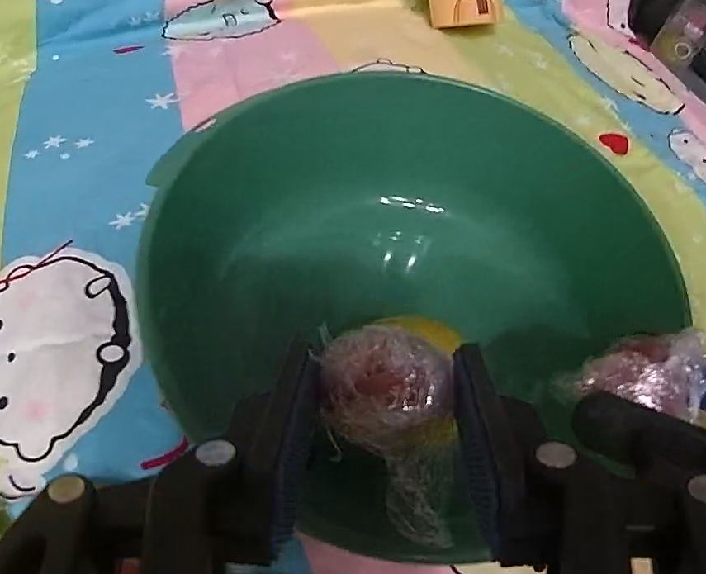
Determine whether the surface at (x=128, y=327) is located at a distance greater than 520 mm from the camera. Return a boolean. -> False
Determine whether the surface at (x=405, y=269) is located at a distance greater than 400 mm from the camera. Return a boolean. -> False
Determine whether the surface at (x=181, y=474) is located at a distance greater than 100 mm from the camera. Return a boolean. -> False
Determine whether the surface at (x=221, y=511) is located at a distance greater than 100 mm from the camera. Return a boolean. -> False
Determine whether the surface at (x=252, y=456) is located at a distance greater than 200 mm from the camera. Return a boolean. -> False
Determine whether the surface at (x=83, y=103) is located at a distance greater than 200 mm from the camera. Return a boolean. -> True
